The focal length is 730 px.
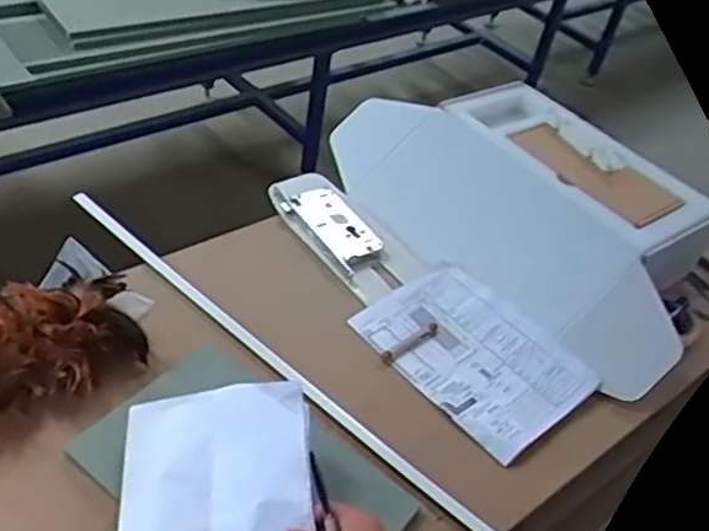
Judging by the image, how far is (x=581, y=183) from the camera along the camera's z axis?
114.8cm

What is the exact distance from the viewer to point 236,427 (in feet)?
2.558

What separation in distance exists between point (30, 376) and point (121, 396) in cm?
11.0

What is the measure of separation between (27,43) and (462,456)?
1.505 metres

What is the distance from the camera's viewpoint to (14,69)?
62.91 inches

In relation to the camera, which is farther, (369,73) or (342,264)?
(369,73)

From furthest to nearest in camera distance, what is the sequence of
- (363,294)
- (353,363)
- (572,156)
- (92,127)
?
(92,127) → (572,156) → (363,294) → (353,363)

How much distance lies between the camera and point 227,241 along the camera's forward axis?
113.6 centimetres

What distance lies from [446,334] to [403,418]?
0.508 ft

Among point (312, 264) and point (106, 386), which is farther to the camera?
point (312, 264)

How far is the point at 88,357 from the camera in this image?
868 mm

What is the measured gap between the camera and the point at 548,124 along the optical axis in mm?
1250

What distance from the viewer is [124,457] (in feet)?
2.626

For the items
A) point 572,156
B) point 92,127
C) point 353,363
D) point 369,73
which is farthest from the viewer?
point 369,73

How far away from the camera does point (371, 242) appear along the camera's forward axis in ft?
3.780

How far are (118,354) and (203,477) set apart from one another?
9.12 inches

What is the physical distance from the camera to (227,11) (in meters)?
2.029

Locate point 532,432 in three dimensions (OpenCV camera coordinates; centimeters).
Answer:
(23.0, 21.6, 94.2)

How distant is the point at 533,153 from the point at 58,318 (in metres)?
0.767

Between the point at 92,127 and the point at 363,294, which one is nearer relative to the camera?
the point at 363,294

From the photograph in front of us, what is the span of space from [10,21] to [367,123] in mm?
1006

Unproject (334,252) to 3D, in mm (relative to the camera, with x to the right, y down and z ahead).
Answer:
(-32, -20, 1136)

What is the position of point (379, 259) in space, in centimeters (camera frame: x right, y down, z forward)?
(3.9, -0.9, 114.2)
